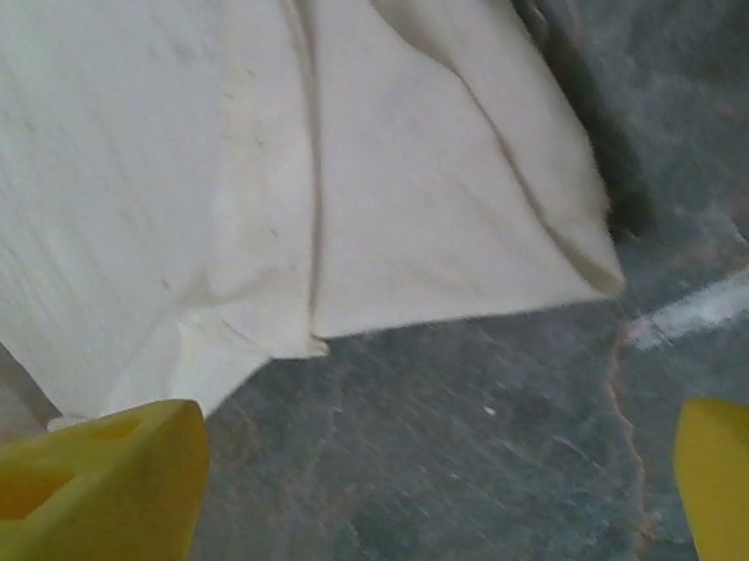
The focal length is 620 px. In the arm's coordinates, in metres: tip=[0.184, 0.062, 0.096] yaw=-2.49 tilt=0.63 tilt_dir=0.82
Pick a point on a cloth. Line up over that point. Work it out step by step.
Cloth: at (250, 121)
Spot straight below the gripper: (637, 194)
Offset right in the image ≈ -0.125 m
Offset up in the image ≈ -0.008 m, after correcting for the viewing angle (in raw pixels, the point is above the landing spot)
Image right, in the arm's axes = (cos(yaw), sin(yaw)) = (cos(-2.49), sin(-2.49)) = (-0.795, -0.606)
Image up, in the arm's axes = (-sin(yaw), cos(yaw)) = (0.606, -0.795)
Move = offset right · image right + offset up · image up = -0.125 · (-0.795, -0.606) + (-0.008) · (0.606, -0.795) = (0.095, 0.082) m
Target = tip + move = (0.184, 0.062) + (0.095, 0.082) = (0.279, 0.144) m
Distance to move = √(0.095² + 0.082²) = 0.125 m
Lined up already (within 0.02 m)? 0.125 ≥ 0.02, so no
